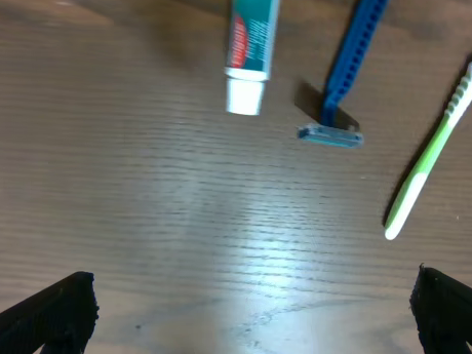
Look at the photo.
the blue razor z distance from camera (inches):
7.0
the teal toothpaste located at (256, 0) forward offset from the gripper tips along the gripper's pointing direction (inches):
4.0
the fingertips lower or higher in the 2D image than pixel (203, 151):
lower
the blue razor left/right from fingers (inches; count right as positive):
1.6
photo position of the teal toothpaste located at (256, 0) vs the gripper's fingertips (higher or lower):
higher
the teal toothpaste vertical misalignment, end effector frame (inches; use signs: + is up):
3.0
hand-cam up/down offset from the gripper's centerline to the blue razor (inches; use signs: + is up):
0.4
